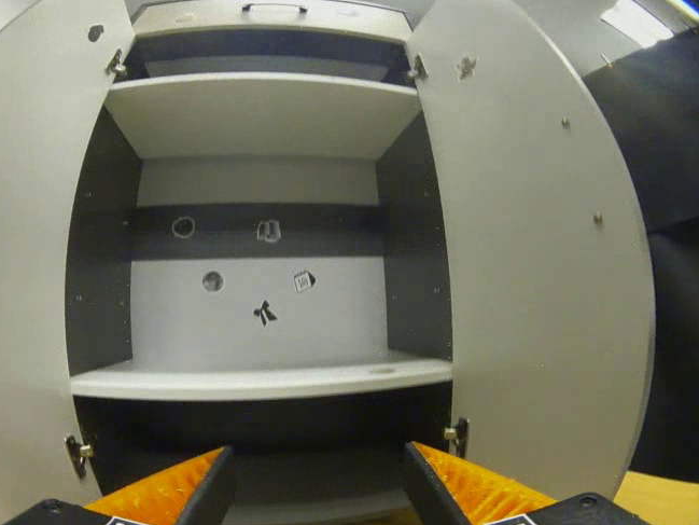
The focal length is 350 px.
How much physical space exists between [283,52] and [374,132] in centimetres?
23.2

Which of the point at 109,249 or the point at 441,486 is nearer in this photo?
the point at 441,486

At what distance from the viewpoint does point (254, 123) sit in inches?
20.20

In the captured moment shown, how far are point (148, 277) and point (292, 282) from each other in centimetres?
26.6

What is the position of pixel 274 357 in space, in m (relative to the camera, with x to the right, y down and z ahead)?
(-0.135, 0.191, 0.594)

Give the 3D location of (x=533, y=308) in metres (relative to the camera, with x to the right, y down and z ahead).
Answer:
(0.165, 0.042, 0.279)

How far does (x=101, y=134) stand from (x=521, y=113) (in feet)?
1.673

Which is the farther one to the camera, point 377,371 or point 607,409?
point 377,371

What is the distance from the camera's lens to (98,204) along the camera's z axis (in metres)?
0.385

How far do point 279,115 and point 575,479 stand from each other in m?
0.633

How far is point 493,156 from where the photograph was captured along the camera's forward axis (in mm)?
325

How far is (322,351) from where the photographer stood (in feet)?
2.038

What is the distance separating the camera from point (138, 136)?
0.475m

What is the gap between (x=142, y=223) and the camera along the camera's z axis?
0.558 meters

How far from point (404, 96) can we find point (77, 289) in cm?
53.0

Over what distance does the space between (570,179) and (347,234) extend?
1.551ft

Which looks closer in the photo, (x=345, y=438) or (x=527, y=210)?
(x=527, y=210)

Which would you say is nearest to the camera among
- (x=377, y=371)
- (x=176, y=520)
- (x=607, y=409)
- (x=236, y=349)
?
(x=176, y=520)

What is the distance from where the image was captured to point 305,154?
65.3 cm

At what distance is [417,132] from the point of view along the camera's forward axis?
0.511m

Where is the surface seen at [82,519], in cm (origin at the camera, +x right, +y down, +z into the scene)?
(-7.4, 7.8, 4.7)

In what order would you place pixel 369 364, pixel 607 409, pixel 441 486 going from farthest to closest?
pixel 369 364 → pixel 607 409 → pixel 441 486

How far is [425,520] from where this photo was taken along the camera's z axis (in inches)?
3.64
